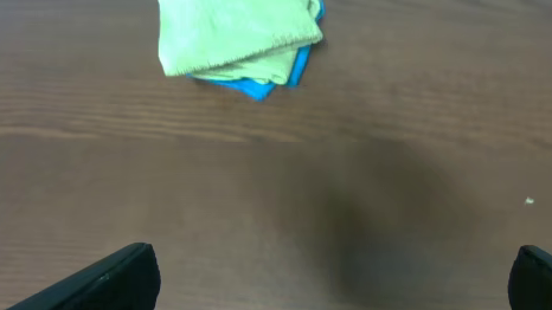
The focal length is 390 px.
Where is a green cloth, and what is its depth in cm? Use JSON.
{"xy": [239, 10], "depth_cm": 40.7}
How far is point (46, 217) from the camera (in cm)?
36.6
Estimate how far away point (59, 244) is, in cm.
35.1
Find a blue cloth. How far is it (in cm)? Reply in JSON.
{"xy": [258, 90], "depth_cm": 43.1}
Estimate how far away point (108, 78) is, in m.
0.455
